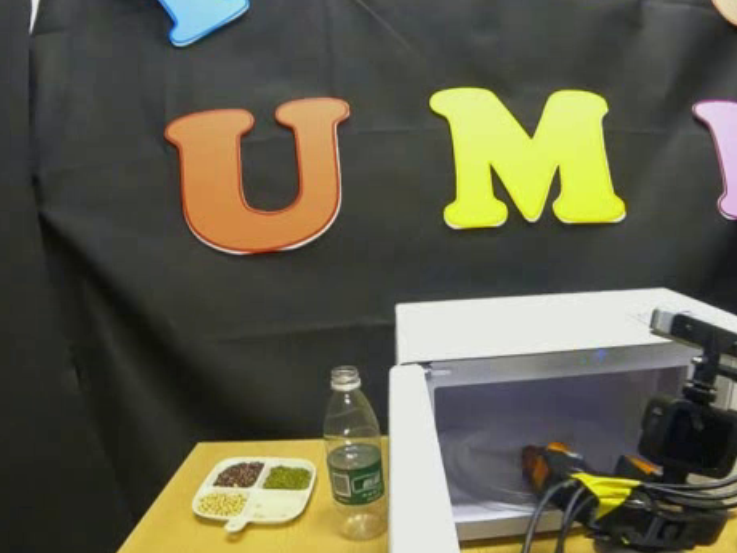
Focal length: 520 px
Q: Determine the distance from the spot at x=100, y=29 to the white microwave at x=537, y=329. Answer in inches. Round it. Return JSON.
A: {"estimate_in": 36}
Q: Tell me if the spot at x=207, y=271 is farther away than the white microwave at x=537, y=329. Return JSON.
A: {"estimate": true}
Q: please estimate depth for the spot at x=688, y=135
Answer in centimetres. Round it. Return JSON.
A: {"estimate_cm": 83}
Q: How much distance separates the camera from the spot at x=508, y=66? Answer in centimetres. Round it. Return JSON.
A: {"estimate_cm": 85}
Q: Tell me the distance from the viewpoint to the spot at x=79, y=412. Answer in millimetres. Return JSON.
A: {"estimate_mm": 738}
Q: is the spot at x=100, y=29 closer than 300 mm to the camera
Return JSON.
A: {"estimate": false}
